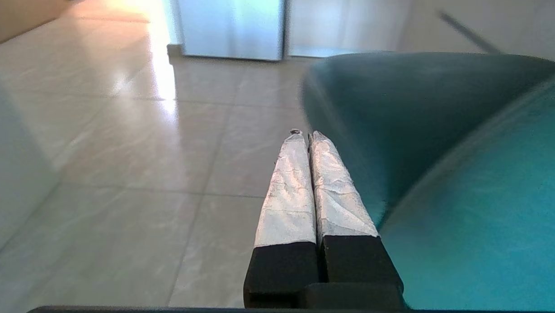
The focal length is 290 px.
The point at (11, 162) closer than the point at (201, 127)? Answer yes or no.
yes
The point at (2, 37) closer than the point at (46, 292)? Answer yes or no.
no
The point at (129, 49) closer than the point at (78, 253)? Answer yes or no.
no
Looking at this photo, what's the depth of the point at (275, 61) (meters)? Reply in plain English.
As far as I can tell, the point at (275, 61) is 1.87 metres from the camera.
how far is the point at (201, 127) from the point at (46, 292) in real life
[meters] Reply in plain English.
The Euclidean distance from the point at (46, 292) to the point at (201, 127) measures 0.78 metres.
